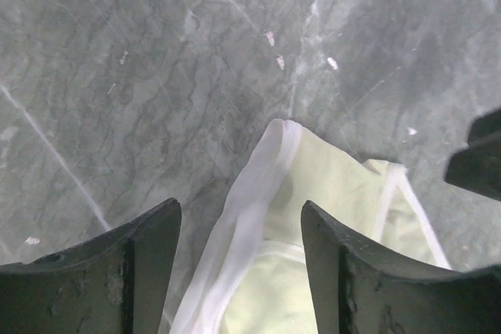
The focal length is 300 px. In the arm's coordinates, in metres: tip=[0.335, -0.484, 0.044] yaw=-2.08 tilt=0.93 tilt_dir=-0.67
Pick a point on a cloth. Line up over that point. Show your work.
Cloth: at (247, 297)
Where the gripper would land: (233, 201)
Gap right in the picture ≈ 0.009 m
Gap up in the picture ≈ -0.056 m
Picture right, in the arm's axes = (cos(yaw), sin(yaw)) = (cos(-2.08), sin(-2.08)) = (-0.487, -0.873)
Picture up, in the arm's axes = (-sin(yaw), cos(yaw)) = (0.873, -0.487)
Move = gap right × picture right + gap up × picture up = 0.009 × (-0.487, -0.873) + (-0.056) × (0.873, -0.487) = (-0.053, 0.019) m
Goal = tip + move = (0.335, -0.484) + (-0.053, 0.019) = (0.282, -0.465) m
Distance to move = √((-0.053)² + 0.019²) = 0.056 m
Lined up before the move (within 0.02 m)? 0.056 ≥ 0.02, so no
